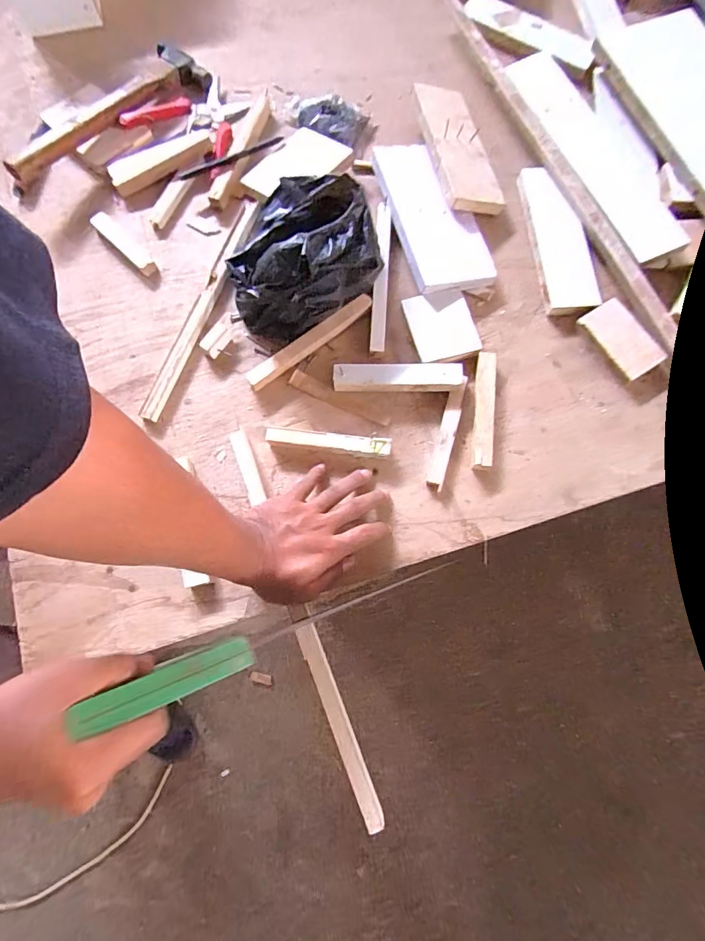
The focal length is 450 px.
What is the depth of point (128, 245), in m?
0.57
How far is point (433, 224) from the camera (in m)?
0.57
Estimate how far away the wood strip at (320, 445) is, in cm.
52.0
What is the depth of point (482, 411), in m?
0.52
